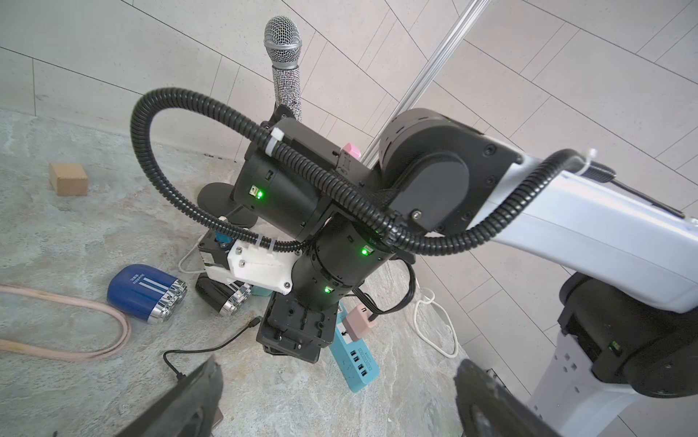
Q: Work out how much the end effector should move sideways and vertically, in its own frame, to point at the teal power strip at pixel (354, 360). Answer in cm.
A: right 2.7 centimetres, down 27.6 centimetres
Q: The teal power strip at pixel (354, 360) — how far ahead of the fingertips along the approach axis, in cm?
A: 20.7 centimetres
